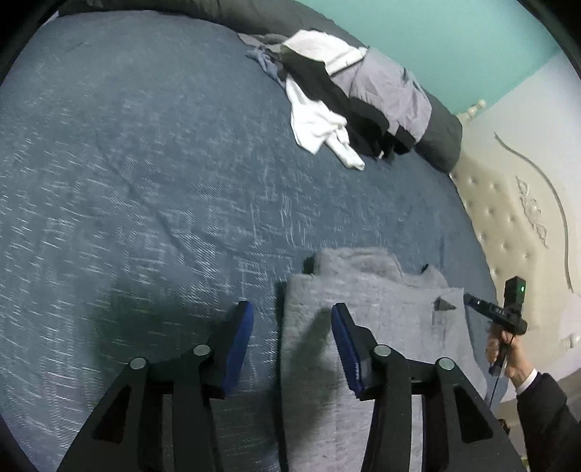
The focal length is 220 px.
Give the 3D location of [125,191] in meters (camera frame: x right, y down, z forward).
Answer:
(-0.117, -0.042, 0.123)

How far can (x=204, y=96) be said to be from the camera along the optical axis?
0.208 metres

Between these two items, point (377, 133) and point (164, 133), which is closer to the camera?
point (164, 133)

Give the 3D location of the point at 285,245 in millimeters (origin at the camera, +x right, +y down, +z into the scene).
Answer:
(-5, -4, 181)

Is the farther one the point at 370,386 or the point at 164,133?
the point at 164,133

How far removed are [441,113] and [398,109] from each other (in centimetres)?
58.7

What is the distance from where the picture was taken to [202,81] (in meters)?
0.219

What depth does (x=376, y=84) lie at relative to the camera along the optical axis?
323 mm

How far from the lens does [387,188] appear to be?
37.6 centimetres

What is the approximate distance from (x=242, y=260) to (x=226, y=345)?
79mm

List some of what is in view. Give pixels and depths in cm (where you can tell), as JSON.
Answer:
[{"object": "cream tufted headboard", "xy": [508, 203]}, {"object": "folded grey garment", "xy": [367, 301]}, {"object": "blue bedspread", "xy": [144, 163], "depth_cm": 13.8}, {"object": "dark grey rolled duvet", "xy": [441, 141], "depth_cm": 71.3}]

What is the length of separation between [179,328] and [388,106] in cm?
46.9

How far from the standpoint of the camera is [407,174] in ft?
1.743

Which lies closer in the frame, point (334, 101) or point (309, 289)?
point (309, 289)

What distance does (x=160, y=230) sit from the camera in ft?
0.420

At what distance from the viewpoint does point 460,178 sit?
872mm

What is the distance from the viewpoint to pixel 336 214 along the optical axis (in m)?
0.243

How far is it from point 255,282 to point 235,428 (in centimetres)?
10.1
